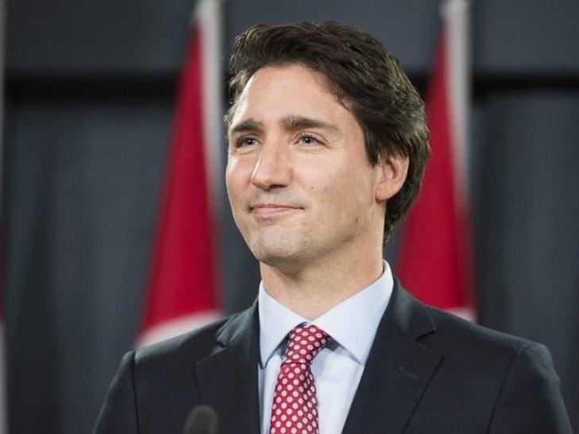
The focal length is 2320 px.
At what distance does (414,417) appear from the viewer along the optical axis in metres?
2.88

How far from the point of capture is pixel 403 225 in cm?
569

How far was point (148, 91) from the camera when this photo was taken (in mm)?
6313

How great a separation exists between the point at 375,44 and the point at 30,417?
3.19 metres

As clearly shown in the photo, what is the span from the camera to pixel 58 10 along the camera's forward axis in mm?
6268

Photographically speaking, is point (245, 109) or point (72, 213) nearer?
point (245, 109)

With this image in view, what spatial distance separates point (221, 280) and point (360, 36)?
8.38ft

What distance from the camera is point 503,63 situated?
238 inches

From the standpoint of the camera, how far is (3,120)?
6312mm

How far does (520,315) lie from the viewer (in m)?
6.04

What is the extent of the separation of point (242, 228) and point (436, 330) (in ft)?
1.03

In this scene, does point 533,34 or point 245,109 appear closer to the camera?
point 245,109

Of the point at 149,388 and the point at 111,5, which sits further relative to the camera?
the point at 111,5

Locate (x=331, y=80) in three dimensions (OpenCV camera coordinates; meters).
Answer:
(0.06, -0.18, 3.08)

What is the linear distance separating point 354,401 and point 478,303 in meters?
3.10

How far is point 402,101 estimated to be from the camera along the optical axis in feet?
10.8

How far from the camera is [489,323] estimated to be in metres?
5.98

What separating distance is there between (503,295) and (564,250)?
0.20m

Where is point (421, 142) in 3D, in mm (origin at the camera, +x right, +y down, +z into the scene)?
(194, -109, 3407)

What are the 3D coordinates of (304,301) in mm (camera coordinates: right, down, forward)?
(19, 112, 3066)

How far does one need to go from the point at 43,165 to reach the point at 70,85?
0.75 ft
